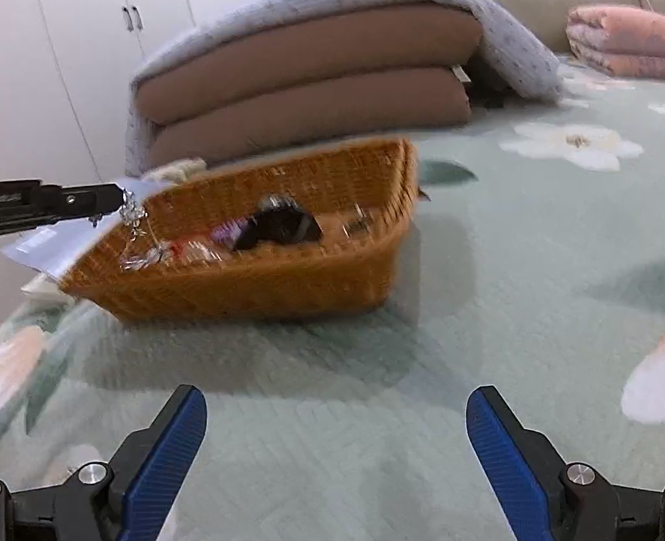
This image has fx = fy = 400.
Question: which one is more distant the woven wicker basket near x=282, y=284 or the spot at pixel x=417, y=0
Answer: The spot at pixel x=417, y=0, I'd say.

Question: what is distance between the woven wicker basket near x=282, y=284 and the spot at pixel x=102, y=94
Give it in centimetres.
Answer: ~155.3 centimetres

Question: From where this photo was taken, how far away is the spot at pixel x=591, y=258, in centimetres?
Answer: Around 24.1 centimetres.

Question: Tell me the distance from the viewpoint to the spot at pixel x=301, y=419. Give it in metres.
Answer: Looks like 0.195 metres.

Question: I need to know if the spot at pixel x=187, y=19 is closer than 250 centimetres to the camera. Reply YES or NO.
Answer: YES

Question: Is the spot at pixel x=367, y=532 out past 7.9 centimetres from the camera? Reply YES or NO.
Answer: YES

